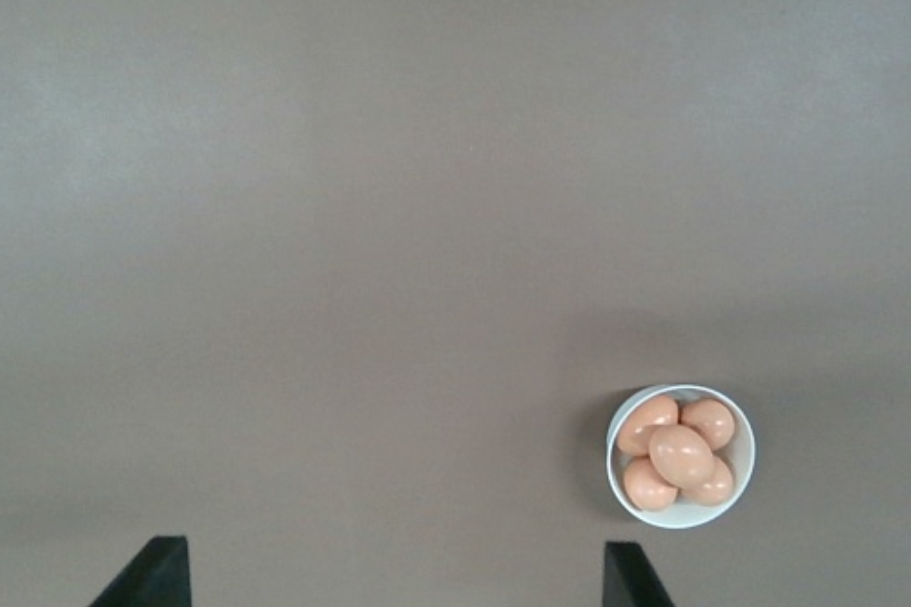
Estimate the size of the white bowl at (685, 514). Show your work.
Physical size ≈ 11.6 cm
Opposite edges: (607, 456), (755, 456)
Size in pixels = 755 - 607 = 148 px
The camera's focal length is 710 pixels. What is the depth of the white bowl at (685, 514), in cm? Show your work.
Depth = focal length · physical size / size in pixels = 710 · 11.6 / 148 = 55.6 cm
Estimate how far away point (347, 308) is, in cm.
57.3
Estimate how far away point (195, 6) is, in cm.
53.3
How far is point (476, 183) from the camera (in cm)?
56.1
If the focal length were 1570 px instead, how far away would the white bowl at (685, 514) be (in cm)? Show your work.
Depth = focal length · physical size / size in pixels = 1570 · 11.6 / 148 = 123.1 cm
